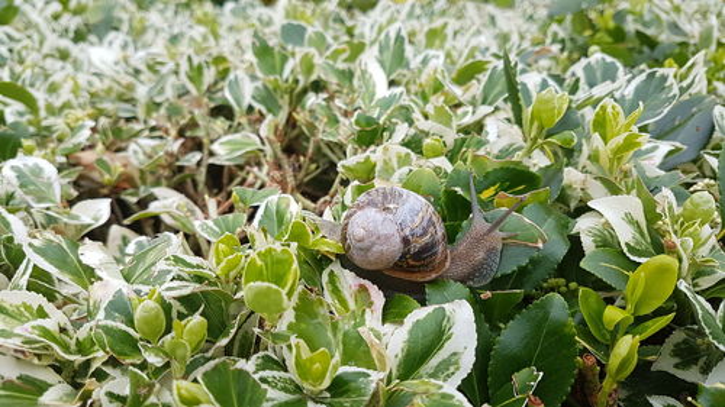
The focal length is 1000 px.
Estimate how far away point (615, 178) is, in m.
0.342
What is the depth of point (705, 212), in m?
0.308
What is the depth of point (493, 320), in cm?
30.7
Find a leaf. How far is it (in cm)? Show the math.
Pixel: (434, 343)
Edges: (390, 371), (473, 320)
Apparent size = √((473 − 390)² + (371 − 320)²) = 97 px
Physical size ≈ 2.7 cm
Distance from the camera = focal length × physical size / apparent size = 1000 × 2.7 / 97 = 27.8 cm
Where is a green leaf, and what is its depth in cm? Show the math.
Pixel: (537, 349)
Edges: (499, 401), (560, 296)
Apparent size = √((560 − 499)² + (401 − 296)²) = 121 px
Physical size ≈ 3.5 cm
Distance from the camera = focal length × physical size / apparent size = 1000 × 3.5 / 121 = 28.9 cm
